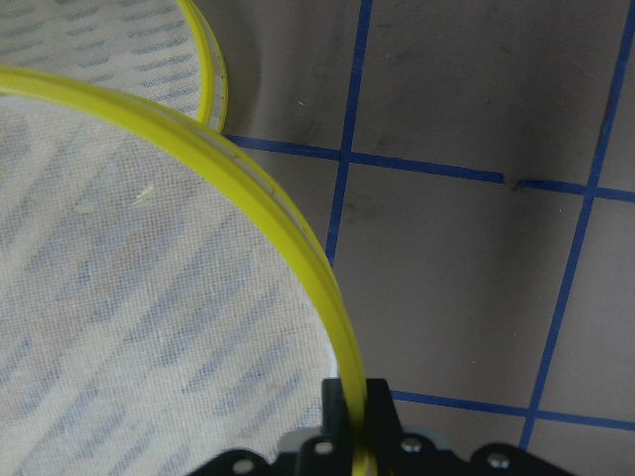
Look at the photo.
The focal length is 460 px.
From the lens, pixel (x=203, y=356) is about 6.6 in away.
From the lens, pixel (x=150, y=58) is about 14.7 in away.
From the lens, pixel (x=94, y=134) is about 5.6 in away.
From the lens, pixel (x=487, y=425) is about 19.2 in away.
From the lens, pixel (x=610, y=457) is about 19.4 in away.
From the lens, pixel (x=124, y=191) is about 5.9 in away.
